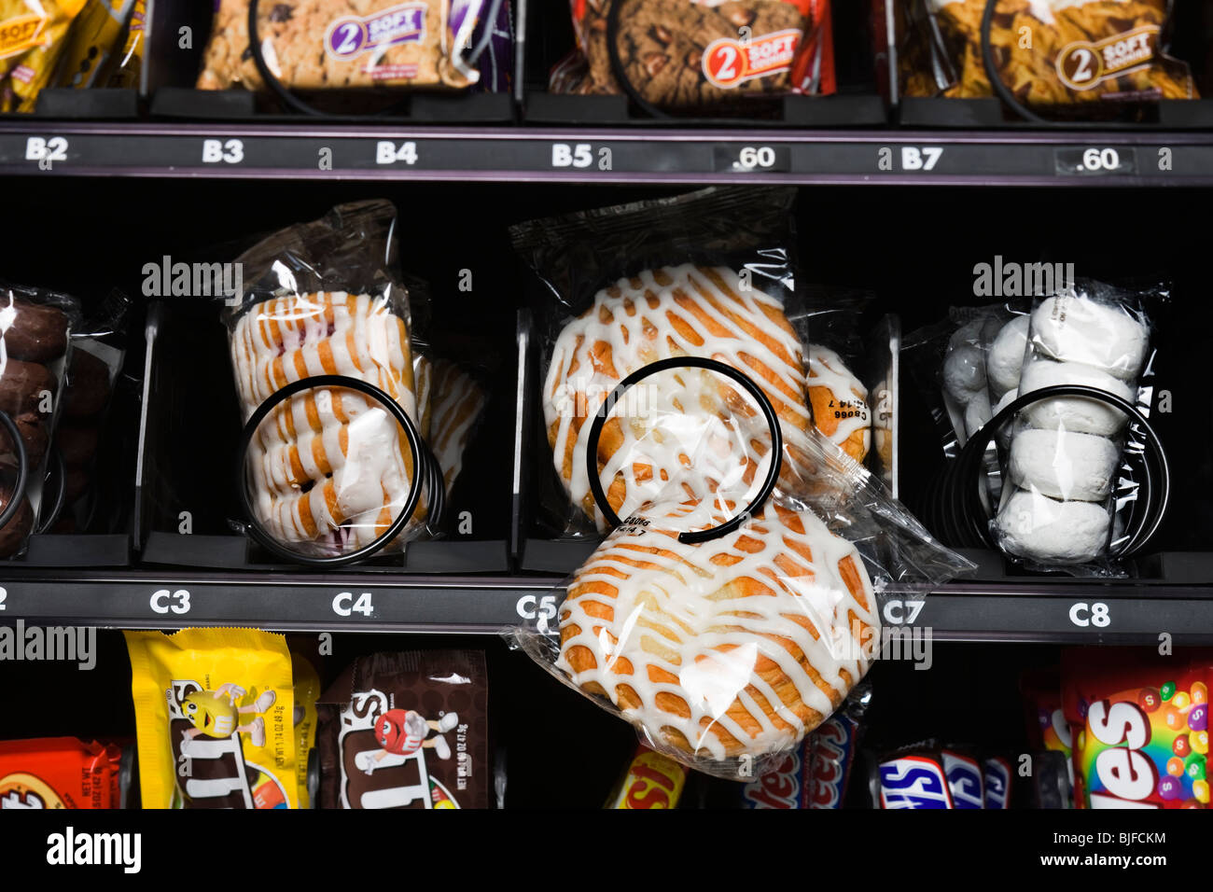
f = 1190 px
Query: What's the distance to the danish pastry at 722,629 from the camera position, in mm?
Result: 423
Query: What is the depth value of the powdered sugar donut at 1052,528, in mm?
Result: 452
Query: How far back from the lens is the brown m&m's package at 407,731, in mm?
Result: 489
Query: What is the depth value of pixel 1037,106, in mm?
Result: 458
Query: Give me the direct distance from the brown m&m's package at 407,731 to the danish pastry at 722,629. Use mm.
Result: 149
